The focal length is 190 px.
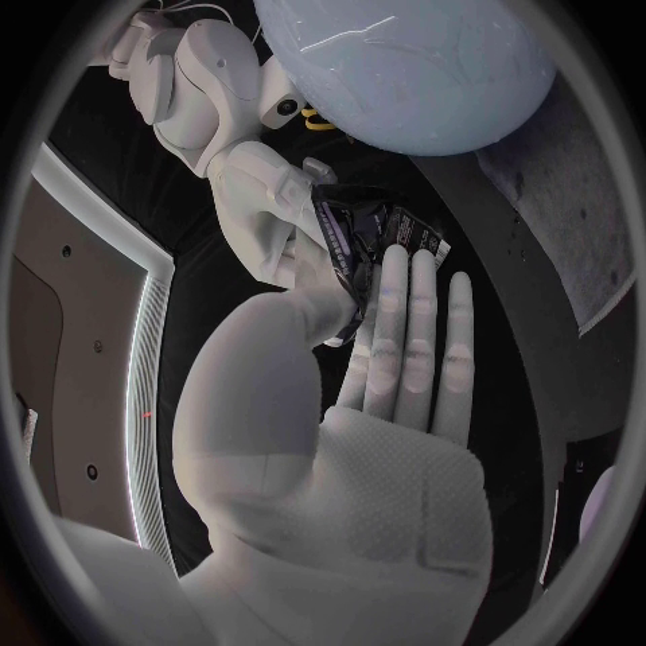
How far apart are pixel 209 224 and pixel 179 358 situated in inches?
29.22

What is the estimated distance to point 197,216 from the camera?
1.01m

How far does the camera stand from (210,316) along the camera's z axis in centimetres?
83.6

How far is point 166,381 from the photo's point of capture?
84.4cm

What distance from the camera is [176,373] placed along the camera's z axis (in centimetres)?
82.4

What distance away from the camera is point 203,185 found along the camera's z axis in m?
0.86

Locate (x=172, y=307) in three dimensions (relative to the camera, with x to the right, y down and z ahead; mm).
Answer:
(-1067, -82, 1019)

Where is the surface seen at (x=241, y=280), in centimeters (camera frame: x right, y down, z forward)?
(-40.2, -16.0, 81.7)

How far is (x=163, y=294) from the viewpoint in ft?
3.38

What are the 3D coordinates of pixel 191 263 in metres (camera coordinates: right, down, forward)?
(-0.934, -0.330, 1.056)

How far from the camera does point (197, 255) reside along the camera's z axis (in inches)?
41.39

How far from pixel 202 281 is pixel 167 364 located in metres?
0.48

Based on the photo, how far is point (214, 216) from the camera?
41.09 inches

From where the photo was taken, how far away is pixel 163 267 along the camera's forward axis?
1052mm
